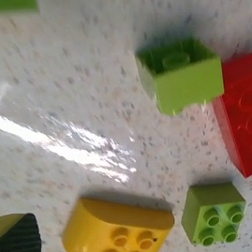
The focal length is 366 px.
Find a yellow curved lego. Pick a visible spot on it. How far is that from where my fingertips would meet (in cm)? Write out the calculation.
Where the fingertips would meet: at (167, 233), depth ≈ 9.3 cm
Yellow curved lego: at (117, 231), depth ≈ 20.2 cm
Forward = object depth − fingertip depth = 20.2 − 9.3 = 10.9 cm
Right of the fingertips ≈ -2.6 cm
Down from the fingertips ≈ 3.9 cm
Straight-line distance = √(forward² + right² + down²) = √(10.9² + (-2.6)² + 3.9²) = 11.9 cm
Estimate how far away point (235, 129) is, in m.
0.192
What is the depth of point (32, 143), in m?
0.183
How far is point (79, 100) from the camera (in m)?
0.182
